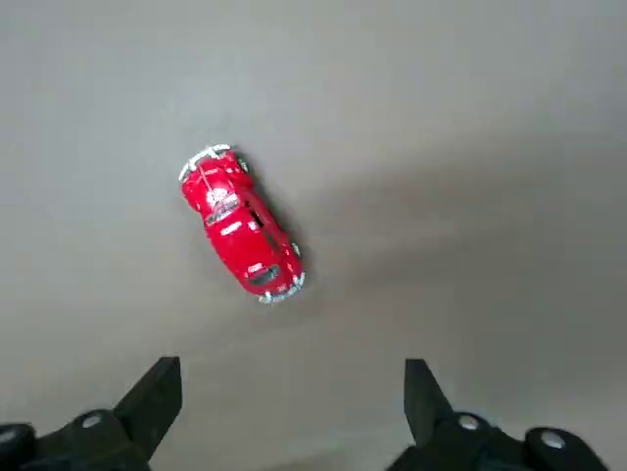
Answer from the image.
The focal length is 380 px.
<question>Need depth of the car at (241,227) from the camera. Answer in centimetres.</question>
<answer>24.9 centimetres</answer>
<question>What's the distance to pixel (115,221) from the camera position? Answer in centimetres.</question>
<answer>28.3 centimetres</answer>
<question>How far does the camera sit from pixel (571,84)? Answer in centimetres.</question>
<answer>24.1 centimetres</answer>
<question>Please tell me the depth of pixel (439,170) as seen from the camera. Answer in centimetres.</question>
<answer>25.9 centimetres</answer>
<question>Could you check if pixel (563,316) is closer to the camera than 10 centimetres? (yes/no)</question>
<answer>no</answer>
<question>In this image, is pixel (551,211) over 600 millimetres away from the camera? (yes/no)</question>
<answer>no</answer>
